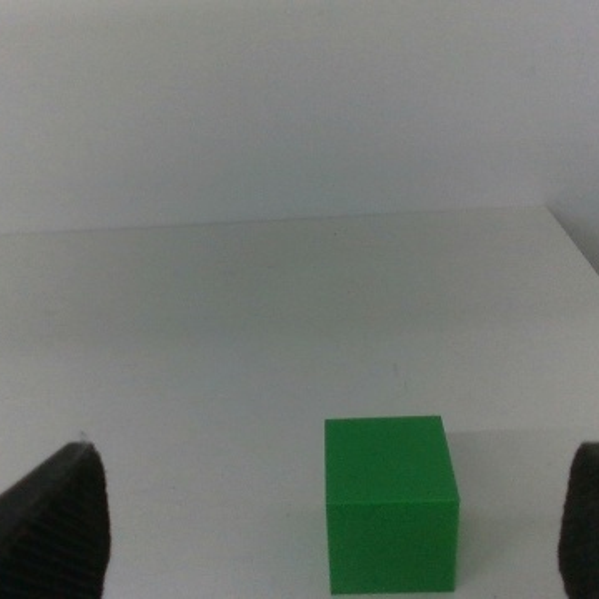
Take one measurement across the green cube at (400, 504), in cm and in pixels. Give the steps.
Real span ≈ 5.0 cm
Endpoints: (326, 506), (458, 503)
Span in pixels = √((458 − 326)² + (506 − 503)²) = 132 px
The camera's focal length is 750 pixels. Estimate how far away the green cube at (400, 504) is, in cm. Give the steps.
Depth = focal length × real span ÷ span in pixels = 750 × 5.0 ÷ 132 = 28.4 cm
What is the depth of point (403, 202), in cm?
64.9
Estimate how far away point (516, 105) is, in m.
0.61
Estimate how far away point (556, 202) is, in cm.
65.2
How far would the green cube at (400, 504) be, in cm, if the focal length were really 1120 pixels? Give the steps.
Depth = focal length × real span ÷ span in pixels = 1120 × 5.0 ÷ 132 = 42.4 cm
